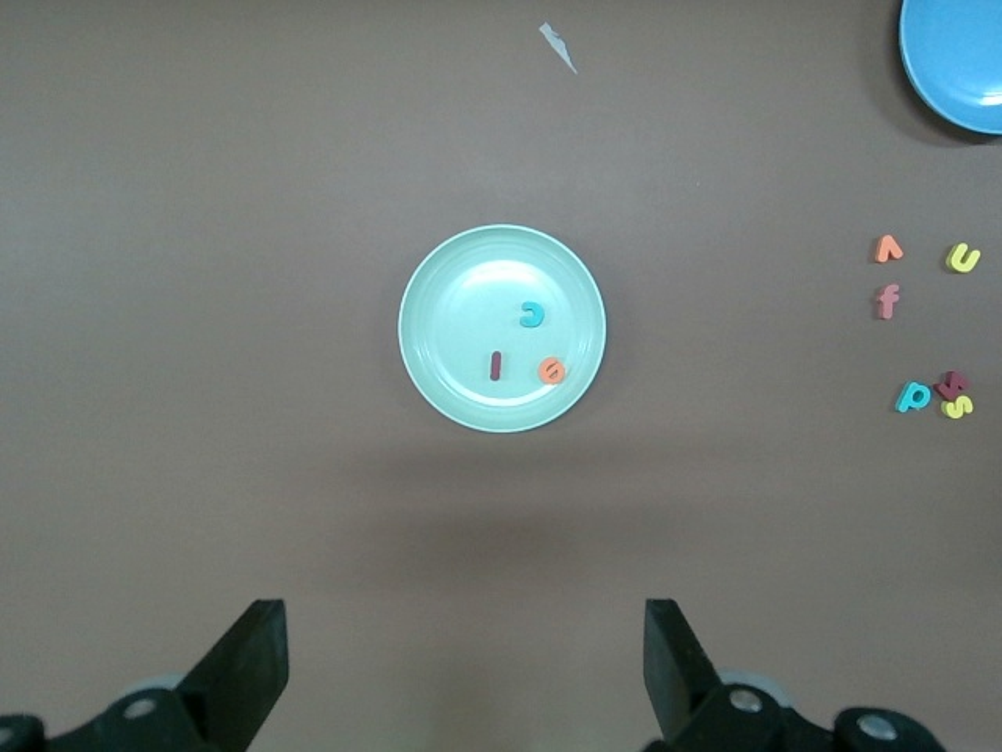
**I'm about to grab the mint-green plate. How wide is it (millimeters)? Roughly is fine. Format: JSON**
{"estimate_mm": 198}

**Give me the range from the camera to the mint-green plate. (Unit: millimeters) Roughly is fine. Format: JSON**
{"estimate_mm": 599}

